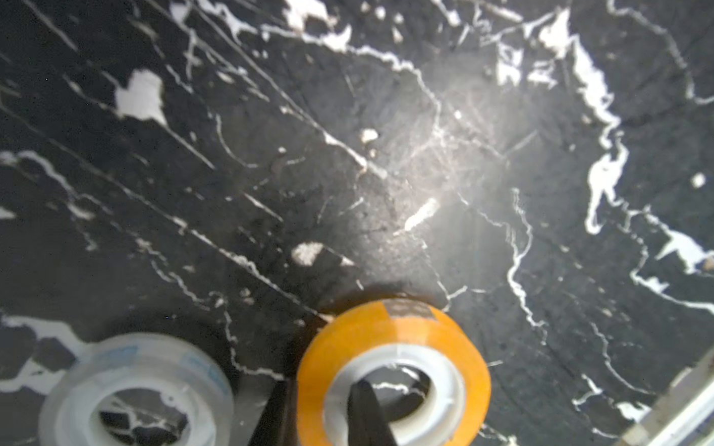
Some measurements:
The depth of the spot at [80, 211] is 2.8 in.
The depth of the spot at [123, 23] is 2.5 in.
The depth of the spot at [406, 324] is 3.5 in.
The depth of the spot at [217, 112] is 2.8 in.
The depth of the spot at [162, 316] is 3.3 in.
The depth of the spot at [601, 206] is 4.0 in.
